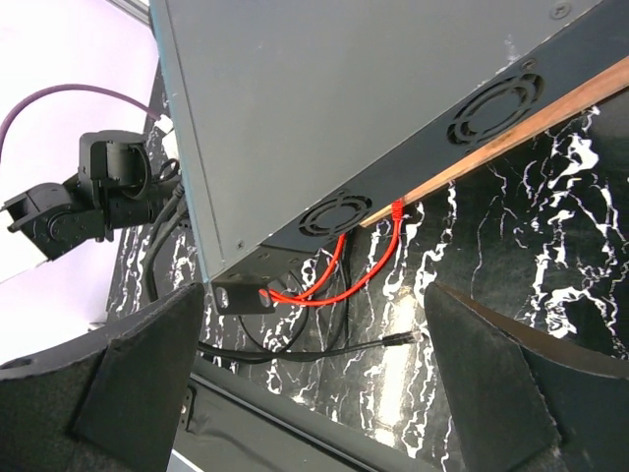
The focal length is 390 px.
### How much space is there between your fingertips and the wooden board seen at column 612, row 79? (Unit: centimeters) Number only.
39.3

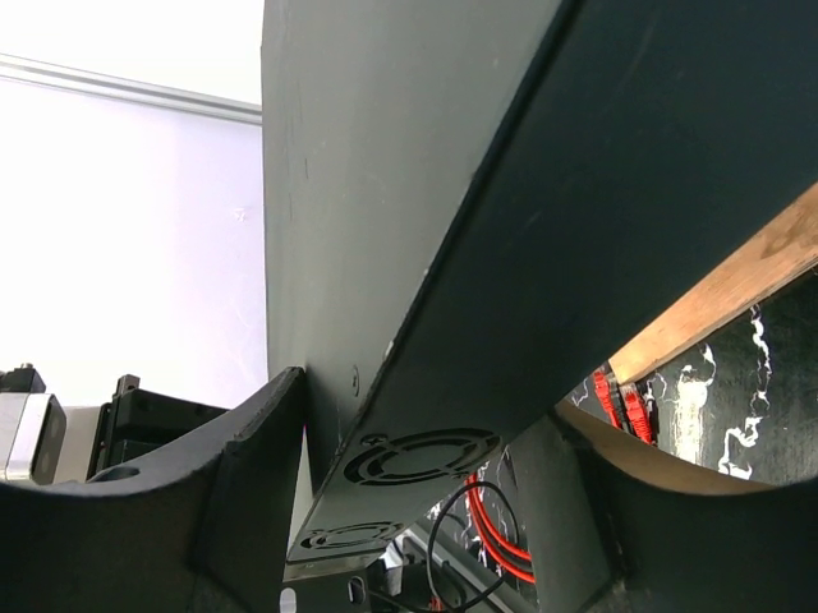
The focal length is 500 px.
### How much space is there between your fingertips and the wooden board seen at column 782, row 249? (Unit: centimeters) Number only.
28.9

